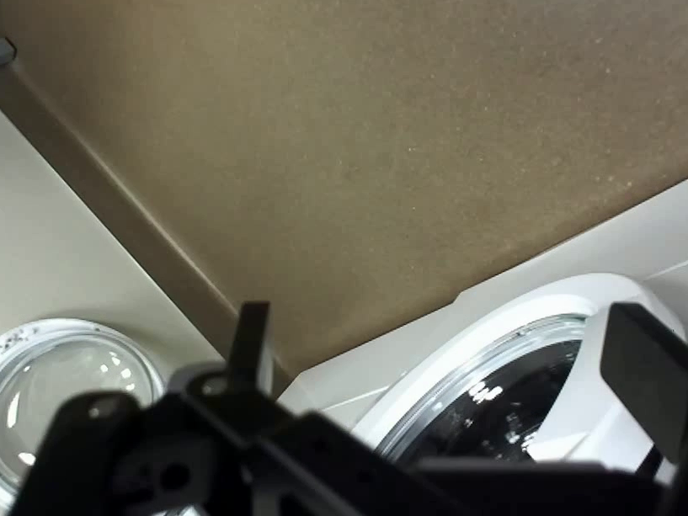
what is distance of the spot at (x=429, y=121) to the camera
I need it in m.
1.20 m

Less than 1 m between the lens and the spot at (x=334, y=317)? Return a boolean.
false

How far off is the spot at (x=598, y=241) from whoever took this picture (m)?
1.03 m

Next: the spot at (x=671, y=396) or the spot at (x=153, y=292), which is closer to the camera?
the spot at (x=671, y=396)

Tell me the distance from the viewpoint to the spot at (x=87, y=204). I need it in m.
1.82 m

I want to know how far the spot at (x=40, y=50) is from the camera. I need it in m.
1.72 m

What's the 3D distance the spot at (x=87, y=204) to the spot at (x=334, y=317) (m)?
0.82 m

